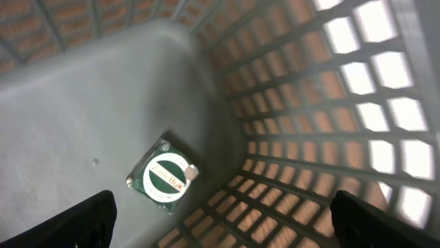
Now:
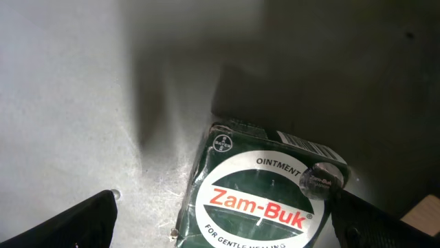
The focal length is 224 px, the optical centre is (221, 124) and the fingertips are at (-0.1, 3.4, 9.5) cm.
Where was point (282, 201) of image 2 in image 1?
[177, 177]
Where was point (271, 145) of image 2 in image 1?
[180, 153]
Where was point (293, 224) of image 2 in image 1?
[178, 187]
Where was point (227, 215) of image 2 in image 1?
[155, 177]
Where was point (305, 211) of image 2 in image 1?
[183, 183]
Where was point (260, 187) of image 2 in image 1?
[171, 169]
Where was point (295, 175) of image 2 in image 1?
[184, 167]
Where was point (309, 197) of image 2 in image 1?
[186, 178]
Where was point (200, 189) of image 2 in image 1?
[150, 162]
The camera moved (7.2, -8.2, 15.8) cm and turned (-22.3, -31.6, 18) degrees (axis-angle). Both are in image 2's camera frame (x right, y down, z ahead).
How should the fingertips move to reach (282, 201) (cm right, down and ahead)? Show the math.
In image 1: (177, 177)
Lens distortion: small
Corrected for the turn = (177, 177) rotated by (22.3, 31.6, -18) degrees = (309, 79)
Disparity in y = 79 - 201 = -122 px
Pixels from centre = 79 - 124 = -45 px
Depth = (focal length * move down - pixels from centre * move ahead) / disparity = (224 * (-8.2) - (-45) * 15.8) / (-122) = (-1836.8 - (-711)) / (-122) = -1125.8 / (-122) = 9.2 cm
Right of the camera = (x - centre x) * depth / focal length = (282 - 221) * 9.2 / 224 = 2.5 cm
Down from the camera = (y - centre y) * depth / focal length = (201 - 124) * 9.2 / 224 = 3.2 cm
Offset = (right, down, depth) - fingertips = (2.5, 3.2, 9.2) - (-0.1, 3.4, 9.5) = (2.6, -0.2, -0.3) cm
Between the fingers? maybe
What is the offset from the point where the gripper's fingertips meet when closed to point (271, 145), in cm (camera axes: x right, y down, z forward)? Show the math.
In image 1: (180, 153)
Lens distortion: small
Corrected for the turn = (180, 153) rotated by (22.3, 31.6, -18) degrees = (305, 54)
Disparity in y = 54 - 145 = -91 px
Pixels from centre = 54 - 124 = -70 px
Depth = (focal length * move down - pixels from centre * move ahead) / disparity = (224 * (-8.2) - (-70) * 15.8) / (-91) = (-1836.8 - (-1106)) / (-91) = -730.8 / (-91) = 8.0 cm
Right of the camera = (x - centre x) * depth / focal length = (271 - 221) * 8.0 / 224 = 1.8 cm
Down from the camera = (y - centre y) * depth / focal length = (145 - 124) * 8.0 / 224 = 0.8 cm
Offset = (right, down, depth) - fingertips = (1.8, 0.8, 8.0) - (-0.1, 3.4, 9.5) = (1.9, -2.6, -1.5) cm
Between the fingers? no
